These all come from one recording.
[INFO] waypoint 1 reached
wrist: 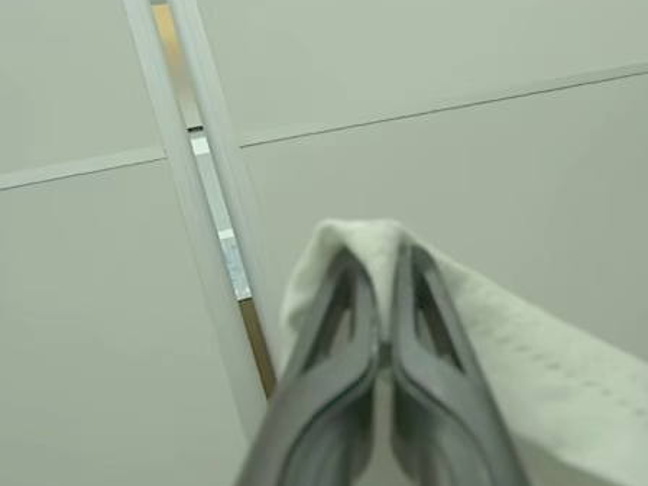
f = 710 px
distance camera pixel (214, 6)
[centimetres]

About 95.4cm.

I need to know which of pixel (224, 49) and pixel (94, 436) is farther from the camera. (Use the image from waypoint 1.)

My answer is pixel (224, 49).

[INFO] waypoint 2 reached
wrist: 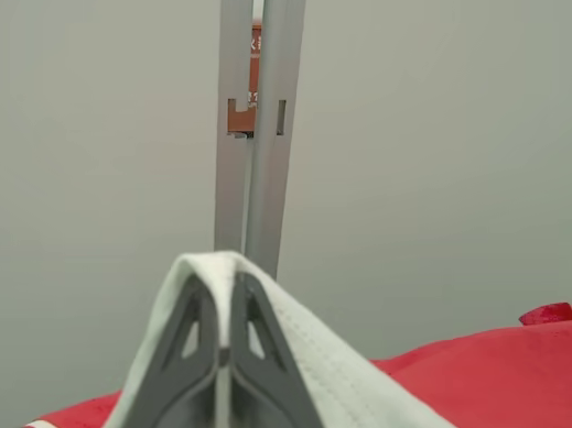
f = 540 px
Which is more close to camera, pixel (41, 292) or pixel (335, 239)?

Pixel (41, 292) is closer to the camera.

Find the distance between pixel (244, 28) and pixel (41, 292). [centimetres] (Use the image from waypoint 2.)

31.9cm or so.

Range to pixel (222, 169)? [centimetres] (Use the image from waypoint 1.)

I'd say 87.2cm.

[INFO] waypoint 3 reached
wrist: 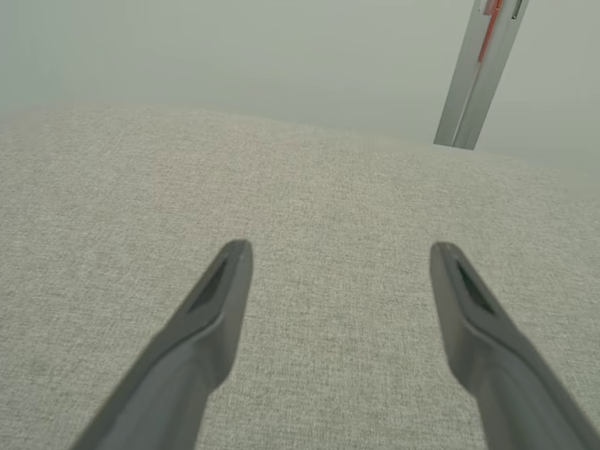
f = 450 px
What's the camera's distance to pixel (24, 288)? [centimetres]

23.4cm from the camera.

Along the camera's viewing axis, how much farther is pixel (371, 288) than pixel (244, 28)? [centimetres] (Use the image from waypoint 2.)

My estimate is 16.0cm.

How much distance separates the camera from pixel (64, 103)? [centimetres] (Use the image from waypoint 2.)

Looks like 45.8cm.

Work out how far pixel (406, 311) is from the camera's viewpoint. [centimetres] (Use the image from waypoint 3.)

About 24.0cm from the camera.

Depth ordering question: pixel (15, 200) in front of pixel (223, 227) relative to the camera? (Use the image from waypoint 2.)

yep

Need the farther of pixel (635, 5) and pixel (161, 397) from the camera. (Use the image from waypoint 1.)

The more distant is pixel (635, 5).

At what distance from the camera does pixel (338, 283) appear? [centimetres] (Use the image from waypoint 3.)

The depth is 25.3cm.

